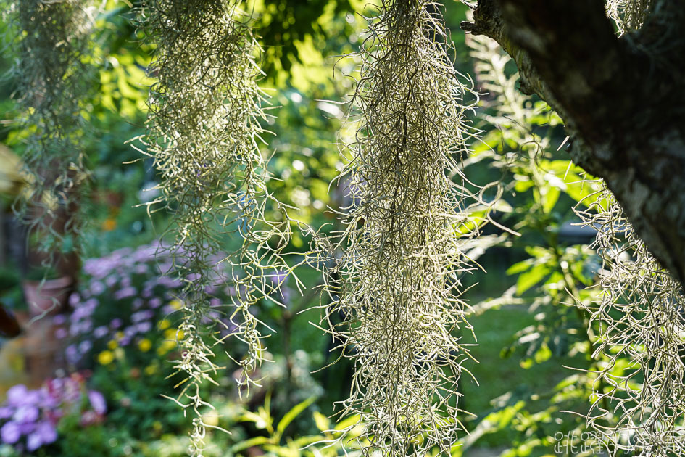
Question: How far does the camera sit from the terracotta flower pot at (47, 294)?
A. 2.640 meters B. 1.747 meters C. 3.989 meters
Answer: A. 2.640 meters

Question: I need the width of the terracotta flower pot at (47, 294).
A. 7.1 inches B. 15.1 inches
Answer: A. 7.1 inches

